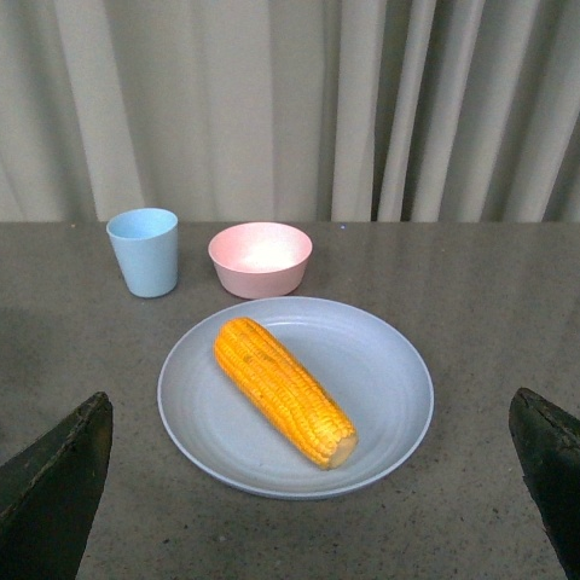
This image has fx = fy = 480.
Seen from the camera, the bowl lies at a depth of 60.1 centimetres.
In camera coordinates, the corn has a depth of 39.2 centimetres.
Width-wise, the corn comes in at 4.7 centimetres.
